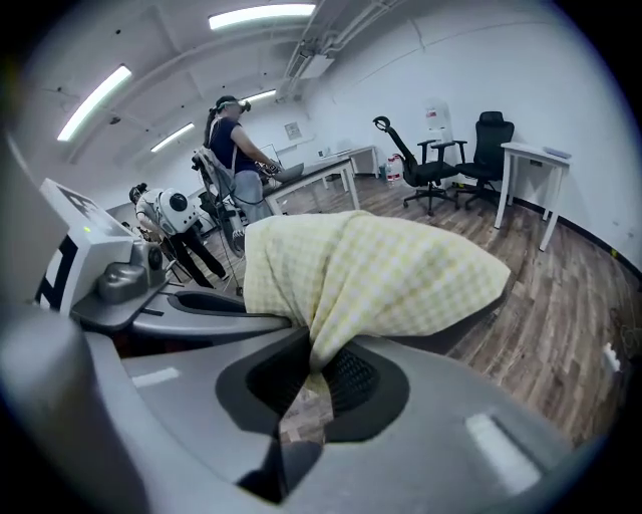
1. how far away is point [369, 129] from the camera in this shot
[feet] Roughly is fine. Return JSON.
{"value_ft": 8}
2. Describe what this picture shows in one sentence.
A gripper holds a yellow and white checked cloth in a white-walled room with desks, black office chairs and two people working in the background.
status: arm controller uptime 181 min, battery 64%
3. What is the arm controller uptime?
The arm controller uptime is 181 min.
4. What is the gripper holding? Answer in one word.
Cloth
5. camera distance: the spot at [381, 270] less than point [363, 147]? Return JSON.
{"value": true}
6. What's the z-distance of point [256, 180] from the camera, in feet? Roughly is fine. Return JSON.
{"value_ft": 3}
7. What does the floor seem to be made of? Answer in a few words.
Wood or wood-look planks
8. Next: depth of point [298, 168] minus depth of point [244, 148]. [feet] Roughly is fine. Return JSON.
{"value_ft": 1}
